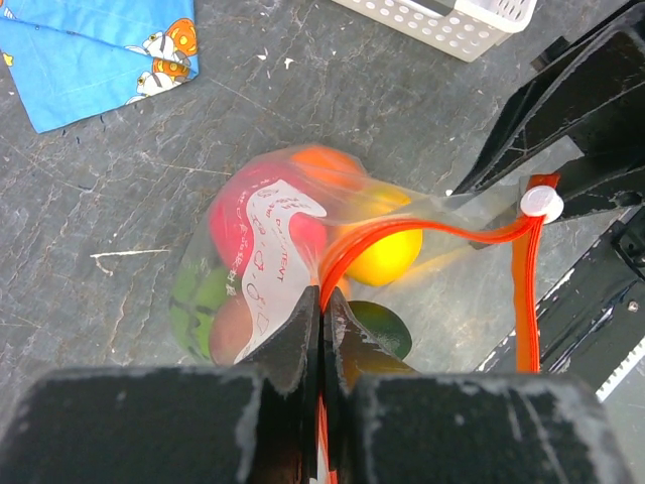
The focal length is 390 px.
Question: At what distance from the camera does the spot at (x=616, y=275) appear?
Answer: 41.9 cm

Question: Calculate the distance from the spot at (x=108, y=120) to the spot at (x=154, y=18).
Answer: 10.1 cm

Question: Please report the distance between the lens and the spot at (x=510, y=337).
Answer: 40.2 cm

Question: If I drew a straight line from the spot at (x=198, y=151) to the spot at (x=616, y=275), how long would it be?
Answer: 45.0 cm

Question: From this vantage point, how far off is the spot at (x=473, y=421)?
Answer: 3.1 cm

